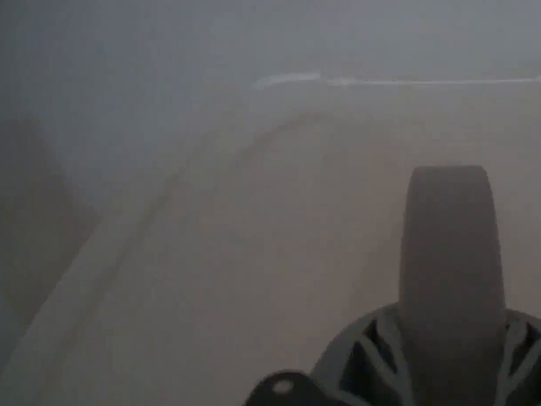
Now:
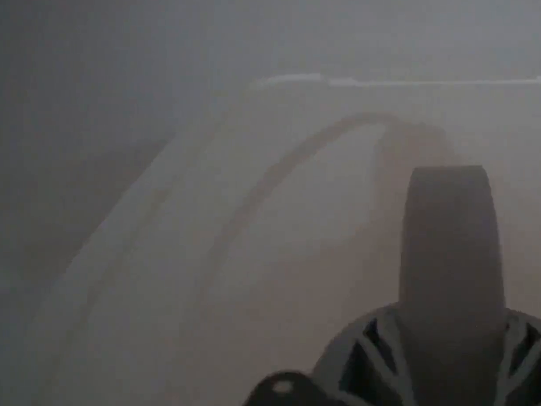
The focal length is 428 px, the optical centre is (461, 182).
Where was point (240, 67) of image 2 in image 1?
[68, 39]
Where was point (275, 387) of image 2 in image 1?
on the gripper
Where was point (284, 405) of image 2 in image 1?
on the gripper
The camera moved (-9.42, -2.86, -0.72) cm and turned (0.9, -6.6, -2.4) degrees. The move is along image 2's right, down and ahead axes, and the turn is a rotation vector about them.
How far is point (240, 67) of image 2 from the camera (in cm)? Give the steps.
Same point in image 1: (68, 39)
Lens distortion: too large to triangulate
Depth ≈ 32.4 cm
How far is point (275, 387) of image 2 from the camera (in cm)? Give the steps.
Same point in image 1: it moves with the camera, so can't triangulate
Depth ≈ 7.6 cm
